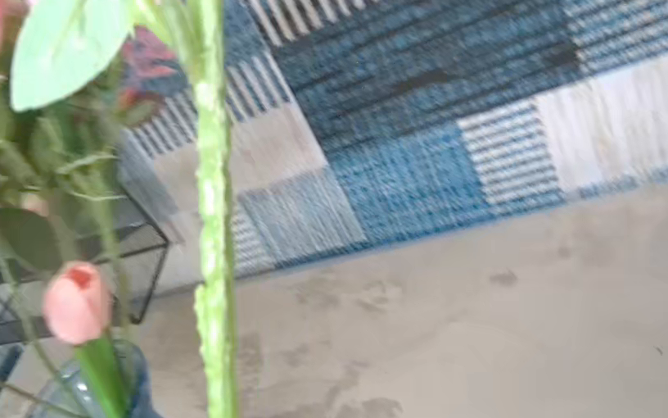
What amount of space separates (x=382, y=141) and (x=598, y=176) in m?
0.206

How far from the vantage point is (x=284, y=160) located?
0.639m

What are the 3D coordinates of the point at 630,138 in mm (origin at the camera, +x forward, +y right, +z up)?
(577, 266, 64)

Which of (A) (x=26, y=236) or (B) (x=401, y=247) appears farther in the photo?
(B) (x=401, y=247)

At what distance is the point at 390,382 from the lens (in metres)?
0.534

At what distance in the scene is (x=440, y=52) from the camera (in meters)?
0.543

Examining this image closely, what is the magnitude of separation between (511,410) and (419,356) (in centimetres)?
8.9

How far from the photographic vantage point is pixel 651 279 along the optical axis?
1.674ft

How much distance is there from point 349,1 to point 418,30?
0.069m

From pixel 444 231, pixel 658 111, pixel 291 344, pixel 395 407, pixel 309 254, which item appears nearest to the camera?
pixel 395 407

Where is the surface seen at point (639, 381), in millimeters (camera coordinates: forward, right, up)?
(459, 212, -114)

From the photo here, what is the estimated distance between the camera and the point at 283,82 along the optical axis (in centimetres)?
57.7

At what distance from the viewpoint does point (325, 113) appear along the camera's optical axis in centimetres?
59.7

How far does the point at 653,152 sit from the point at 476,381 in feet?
0.874

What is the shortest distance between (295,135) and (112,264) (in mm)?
351

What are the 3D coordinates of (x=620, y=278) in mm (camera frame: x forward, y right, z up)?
(522, 229, -51)

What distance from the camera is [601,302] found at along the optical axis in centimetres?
51.2

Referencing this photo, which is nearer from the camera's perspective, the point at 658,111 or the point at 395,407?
the point at 395,407

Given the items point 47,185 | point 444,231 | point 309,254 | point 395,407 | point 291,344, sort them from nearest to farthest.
1. point 47,185
2. point 395,407
3. point 291,344
4. point 444,231
5. point 309,254

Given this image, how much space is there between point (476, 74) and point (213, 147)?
0.502 metres

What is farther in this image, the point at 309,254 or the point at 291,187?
the point at 309,254

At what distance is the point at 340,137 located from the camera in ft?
2.009

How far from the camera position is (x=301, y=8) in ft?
1.726
